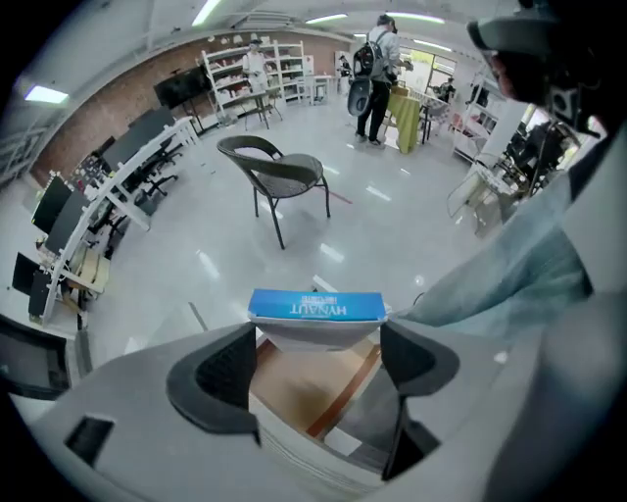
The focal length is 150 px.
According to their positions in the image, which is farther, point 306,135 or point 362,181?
point 306,135

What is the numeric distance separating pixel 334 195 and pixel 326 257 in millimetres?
608

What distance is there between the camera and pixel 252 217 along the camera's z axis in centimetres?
119.3

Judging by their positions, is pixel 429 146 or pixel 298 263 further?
pixel 429 146

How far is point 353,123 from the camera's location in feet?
7.190

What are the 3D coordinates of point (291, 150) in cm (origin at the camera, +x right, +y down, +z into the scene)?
(-33.4, -131.0, 170.3)

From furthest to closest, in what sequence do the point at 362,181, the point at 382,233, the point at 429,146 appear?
the point at 429,146 > the point at 362,181 > the point at 382,233

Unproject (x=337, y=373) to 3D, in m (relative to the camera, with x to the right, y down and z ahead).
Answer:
(0.042, 0.254, 0.257)

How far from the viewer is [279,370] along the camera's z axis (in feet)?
0.837

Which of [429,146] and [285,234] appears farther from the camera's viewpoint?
[429,146]

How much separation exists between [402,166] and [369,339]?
1.959 m

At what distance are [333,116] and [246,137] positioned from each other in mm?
2779

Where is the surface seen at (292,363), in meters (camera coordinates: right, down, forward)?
(-0.051, 0.234, 0.265)

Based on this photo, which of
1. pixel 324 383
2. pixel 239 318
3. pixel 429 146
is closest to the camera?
pixel 324 383

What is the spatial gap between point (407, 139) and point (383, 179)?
95.2 cm

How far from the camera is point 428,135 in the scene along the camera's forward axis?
197.4 cm

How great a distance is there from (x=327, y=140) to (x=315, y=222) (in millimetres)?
1503

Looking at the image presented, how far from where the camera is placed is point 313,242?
3.472ft

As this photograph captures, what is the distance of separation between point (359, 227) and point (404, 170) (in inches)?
43.70

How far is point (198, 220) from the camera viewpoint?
122.0 centimetres

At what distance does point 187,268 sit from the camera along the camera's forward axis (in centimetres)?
99.1

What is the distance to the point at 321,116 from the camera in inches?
95.02

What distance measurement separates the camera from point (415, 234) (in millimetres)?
1066
